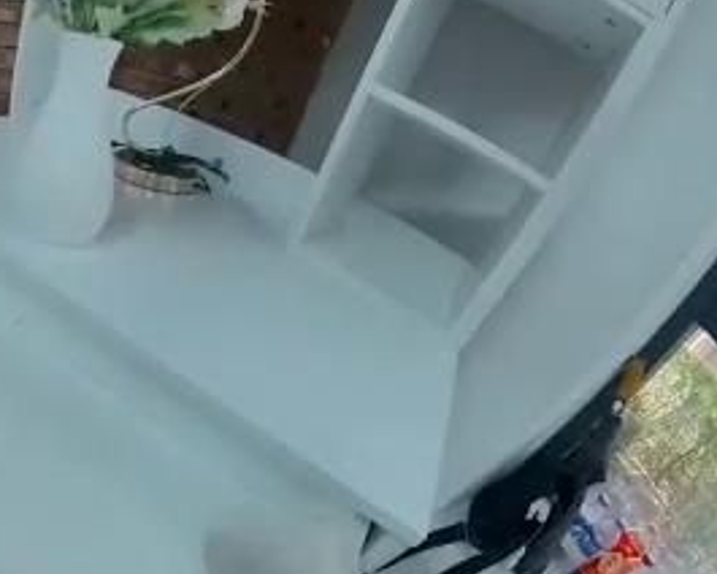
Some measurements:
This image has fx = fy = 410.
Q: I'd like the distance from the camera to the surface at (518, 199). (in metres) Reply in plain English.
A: From the lens, the surface at (518, 199) is about 0.823 m away.
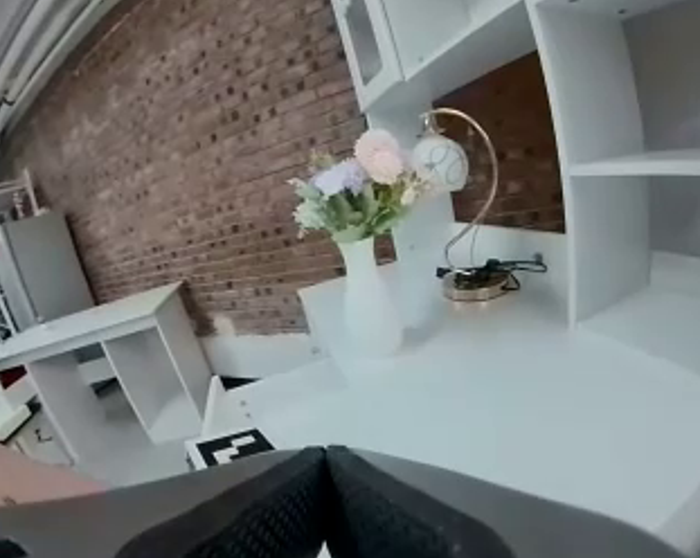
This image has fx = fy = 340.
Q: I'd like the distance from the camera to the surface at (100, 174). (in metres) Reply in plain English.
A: From the lens, the surface at (100, 174) is about 1.936 m away.
